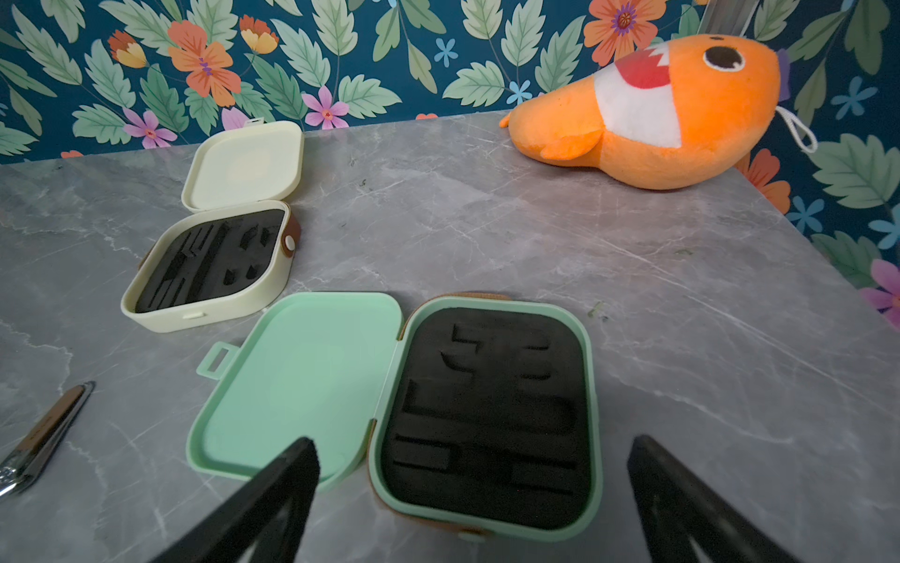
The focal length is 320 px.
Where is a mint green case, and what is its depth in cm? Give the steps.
Pixel: (311, 380)
Edge pixels: (206, 376), (598, 429)
Size in the image = √((598 - 206)² + (429 - 376)²) = 396 px
True size ≈ 23.5 cm
Distance = focal length · true size / size in the image = 320 · 23.5 / 396 = 19.0 cm
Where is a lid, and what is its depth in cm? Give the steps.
Pixel: (245, 167)
Edge pixels: (188, 171), (301, 154)
Size in the image = √((301 - 188)² + (171 - 154)²) = 114 px
True size ≈ 11.3 cm
Distance = focal length · true size / size in the image = 320 · 11.3 / 114 = 31.7 cm
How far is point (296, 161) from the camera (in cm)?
30.8
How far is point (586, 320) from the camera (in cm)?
20.6
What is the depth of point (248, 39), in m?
0.347
